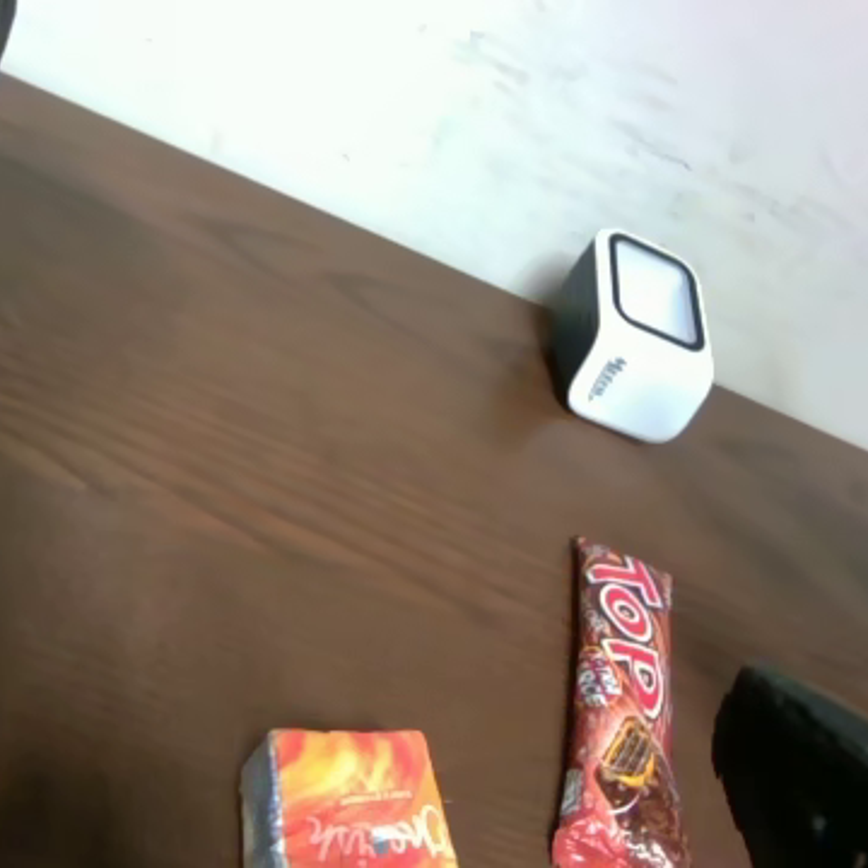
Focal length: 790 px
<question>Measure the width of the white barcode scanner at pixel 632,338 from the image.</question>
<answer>4.7 inches</answer>
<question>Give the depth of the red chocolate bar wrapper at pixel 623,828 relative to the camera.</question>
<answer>10.5 inches</answer>
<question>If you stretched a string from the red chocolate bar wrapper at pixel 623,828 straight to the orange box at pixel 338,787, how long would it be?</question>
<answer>4.6 inches</answer>
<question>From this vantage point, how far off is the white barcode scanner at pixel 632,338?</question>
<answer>18.6 inches</answer>
